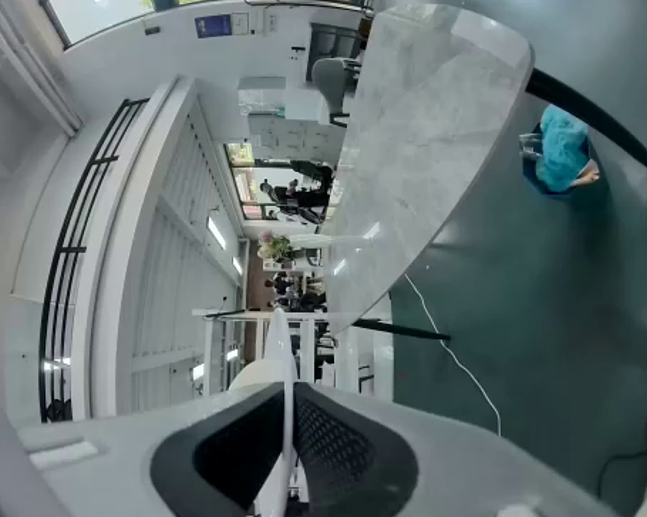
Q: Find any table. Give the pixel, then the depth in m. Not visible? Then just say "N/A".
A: 425,132, 0.35 metres
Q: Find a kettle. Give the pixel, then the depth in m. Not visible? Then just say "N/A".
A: N/A
